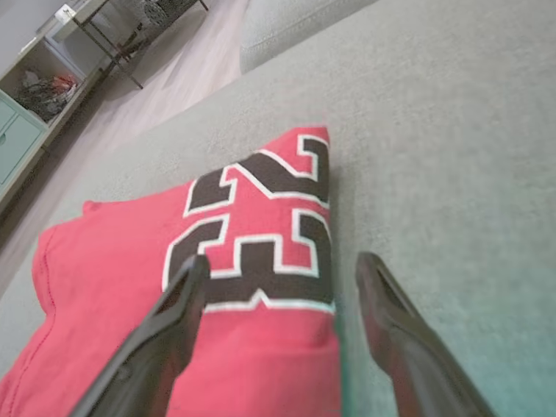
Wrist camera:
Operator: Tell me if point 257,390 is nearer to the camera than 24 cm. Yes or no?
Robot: Yes.
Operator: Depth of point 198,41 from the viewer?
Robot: Around 206.9 cm.
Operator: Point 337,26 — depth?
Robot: Around 31.4 cm.
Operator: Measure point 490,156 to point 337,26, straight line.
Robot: Around 21.8 cm.
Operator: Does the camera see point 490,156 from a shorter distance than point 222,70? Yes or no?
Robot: Yes.
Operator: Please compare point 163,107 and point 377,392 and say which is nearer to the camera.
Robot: Point 377,392.
